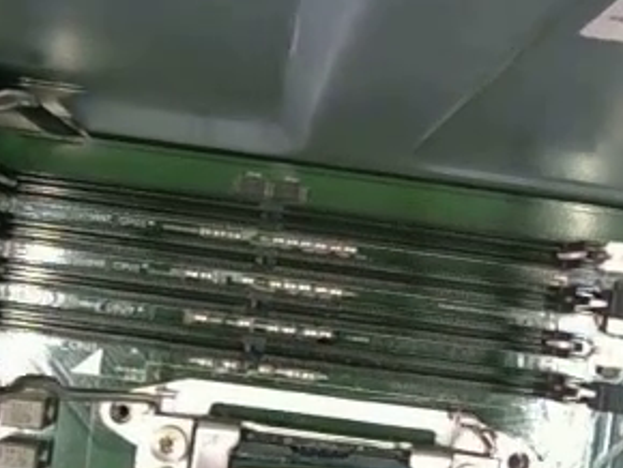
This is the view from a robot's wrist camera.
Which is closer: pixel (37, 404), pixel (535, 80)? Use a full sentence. In the depth comparison of pixel (37, 404) and pixel (535, 80), the closer one is pixel (535, 80).
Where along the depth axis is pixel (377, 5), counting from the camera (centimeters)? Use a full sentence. In camera coordinates, pixel (377, 5) has a depth of 10.3 cm.
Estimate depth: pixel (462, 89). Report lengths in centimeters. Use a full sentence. From the lens, pixel (462, 89) is about 13.2 cm away.
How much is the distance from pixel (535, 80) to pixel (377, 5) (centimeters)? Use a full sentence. In the real scene, pixel (535, 80) and pixel (377, 5) are separated by 3.3 cm, point to point.
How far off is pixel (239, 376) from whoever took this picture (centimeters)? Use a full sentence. The distance from the camera to pixel (239, 376) is 19.7 cm.
